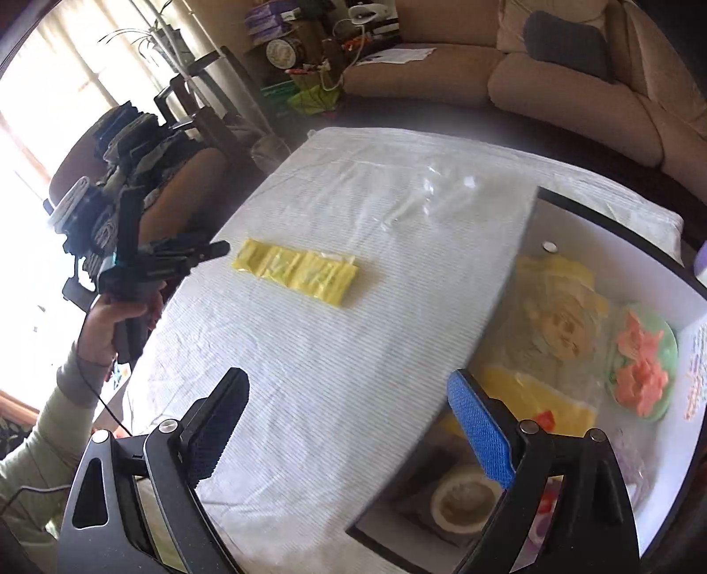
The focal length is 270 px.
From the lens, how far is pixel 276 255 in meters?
0.42

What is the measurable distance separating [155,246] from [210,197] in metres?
0.71

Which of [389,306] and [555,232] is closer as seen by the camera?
[555,232]

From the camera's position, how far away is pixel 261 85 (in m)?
1.34

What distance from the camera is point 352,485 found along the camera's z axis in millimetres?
240

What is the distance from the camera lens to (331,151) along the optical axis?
20.74 inches

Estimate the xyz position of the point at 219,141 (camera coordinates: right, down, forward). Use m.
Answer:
(-0.477, -0.566, 0.822)

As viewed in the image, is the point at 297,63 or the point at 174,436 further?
the point at 297,63

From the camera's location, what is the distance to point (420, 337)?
29.5cm

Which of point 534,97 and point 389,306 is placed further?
point 534,97

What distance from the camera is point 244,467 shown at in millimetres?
284

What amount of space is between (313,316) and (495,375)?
0.24 meters

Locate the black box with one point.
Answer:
[605, 224]

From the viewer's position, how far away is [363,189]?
438 mm

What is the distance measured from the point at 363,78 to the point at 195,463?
116.0 centimetres

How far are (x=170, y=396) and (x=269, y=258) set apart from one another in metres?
0.30

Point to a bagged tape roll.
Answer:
[464,499]

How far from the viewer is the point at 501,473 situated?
5.8 cm

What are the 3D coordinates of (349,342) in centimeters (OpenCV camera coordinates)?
(0.3, 5.9, 32.2)
